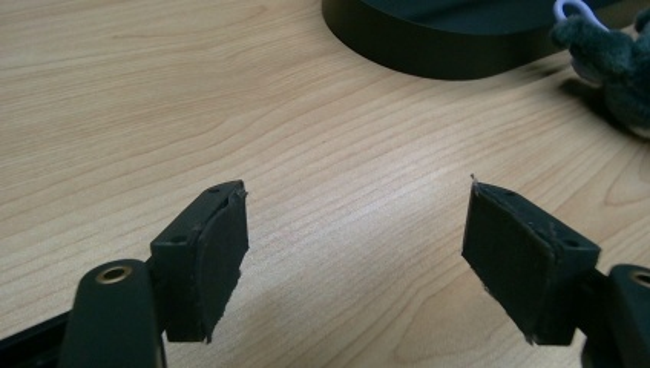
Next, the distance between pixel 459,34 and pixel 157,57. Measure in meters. 0.170 meters
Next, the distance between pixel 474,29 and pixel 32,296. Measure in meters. 0.277 meters
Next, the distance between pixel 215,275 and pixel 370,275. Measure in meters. 0.069 meters
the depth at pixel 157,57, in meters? 0.191 meters
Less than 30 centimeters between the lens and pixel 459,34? Yes
